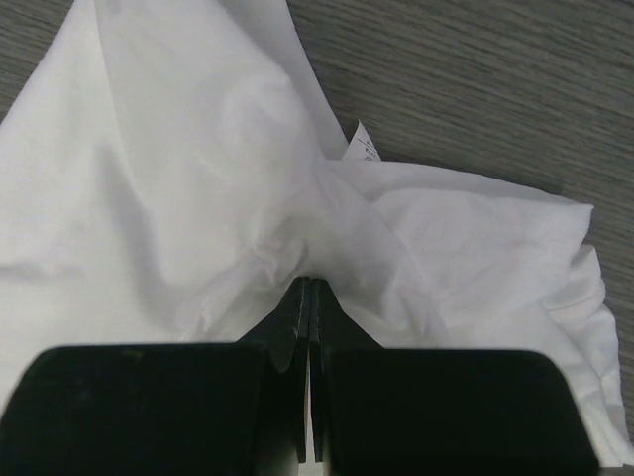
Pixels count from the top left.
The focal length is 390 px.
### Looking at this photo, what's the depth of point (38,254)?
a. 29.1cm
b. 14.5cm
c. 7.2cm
b

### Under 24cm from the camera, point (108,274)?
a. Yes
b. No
a

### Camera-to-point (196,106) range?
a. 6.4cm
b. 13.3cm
b

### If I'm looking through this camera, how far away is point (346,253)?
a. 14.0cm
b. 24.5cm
a

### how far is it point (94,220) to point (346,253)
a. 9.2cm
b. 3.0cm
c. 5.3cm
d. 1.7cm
a

